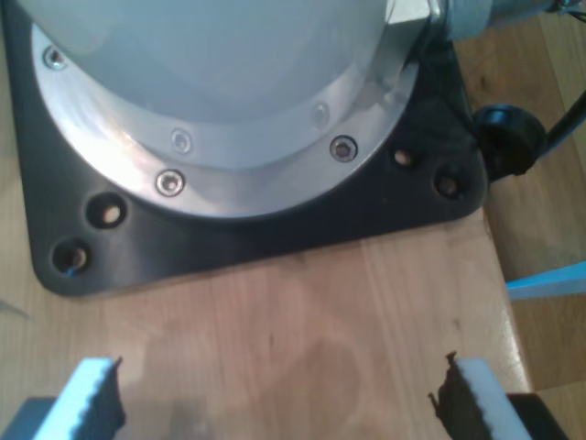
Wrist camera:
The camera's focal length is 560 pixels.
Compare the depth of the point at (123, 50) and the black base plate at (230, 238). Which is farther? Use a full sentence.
Between the point at (123, 50) and the black base plate at (230, 238), the greater distance from the camera belongs to the black base plate at (230, 238).
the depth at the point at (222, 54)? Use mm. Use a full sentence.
The range from the camera to the point at (222, 54) is 81 mm.
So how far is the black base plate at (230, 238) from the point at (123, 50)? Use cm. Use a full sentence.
The black base plate at (230, 238) and the point at (123, 50) sit about 9.1 cm from each other.
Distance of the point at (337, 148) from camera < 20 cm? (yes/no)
Yes.
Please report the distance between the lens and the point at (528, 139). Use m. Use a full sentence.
From where the picture was taken, the point at (528, 139) is about 0.183 m away.
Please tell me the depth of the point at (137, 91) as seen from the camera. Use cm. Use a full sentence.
Along the camera's viewing axis, the point at (137, 91) is 9.7 cm out.
